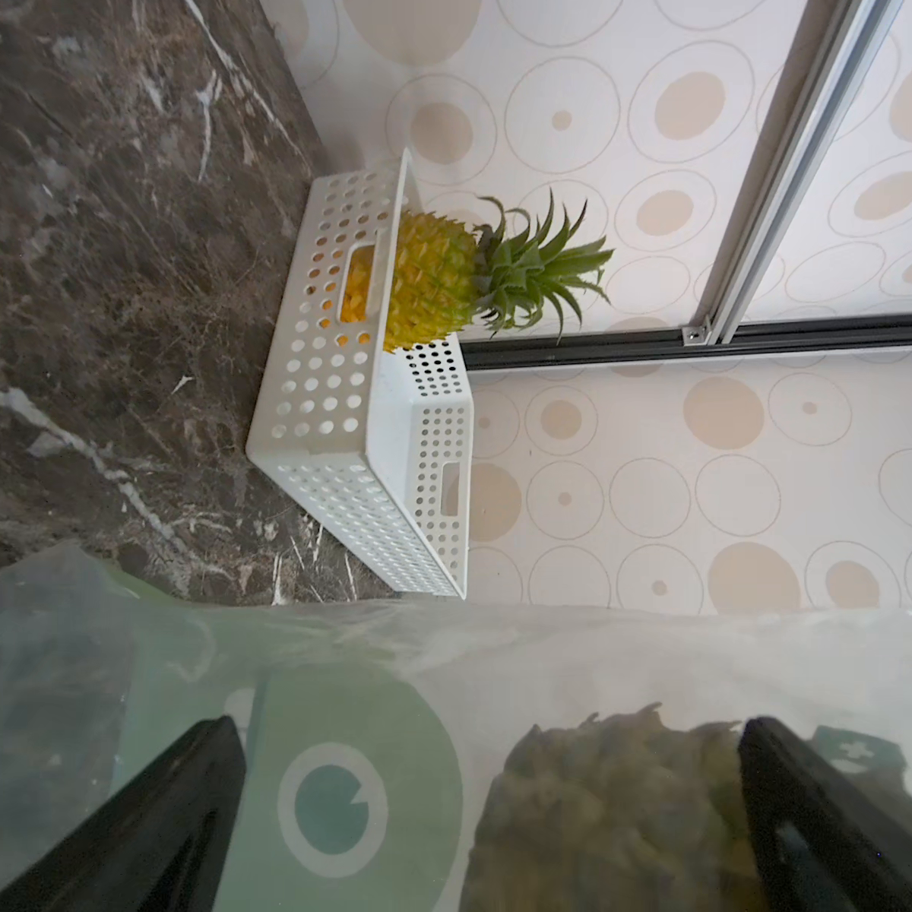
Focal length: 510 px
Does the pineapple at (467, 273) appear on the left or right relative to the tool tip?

I'd say left.

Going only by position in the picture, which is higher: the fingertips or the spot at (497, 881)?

The fingertips are higher in the picture.

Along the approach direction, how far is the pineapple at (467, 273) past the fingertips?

338 mm ahead.

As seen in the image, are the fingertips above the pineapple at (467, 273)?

No.

